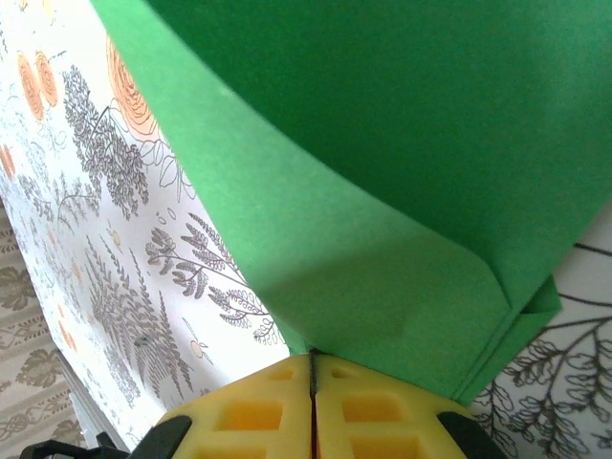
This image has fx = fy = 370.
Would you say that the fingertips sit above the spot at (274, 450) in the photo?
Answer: Yes.
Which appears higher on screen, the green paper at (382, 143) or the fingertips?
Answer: In the 2D image, the green paper at (382, 143) appears higher than the fingertips.
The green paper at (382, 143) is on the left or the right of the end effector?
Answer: From what I can see, right.
